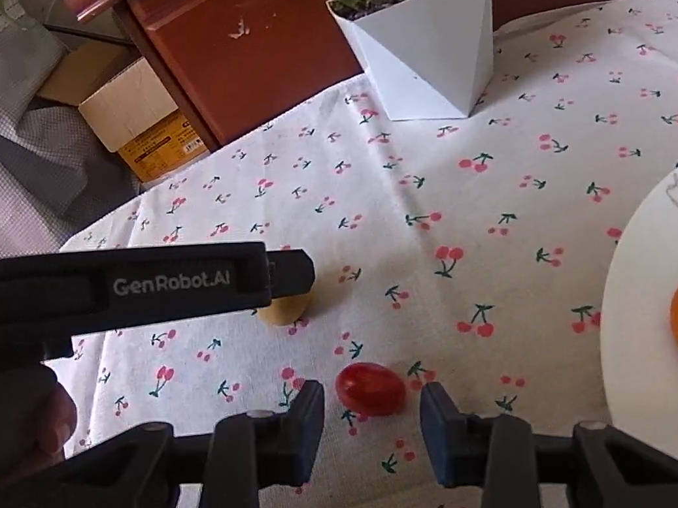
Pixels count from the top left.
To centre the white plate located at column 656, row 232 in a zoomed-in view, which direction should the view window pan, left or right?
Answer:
right
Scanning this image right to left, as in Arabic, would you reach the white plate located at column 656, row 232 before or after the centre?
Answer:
before
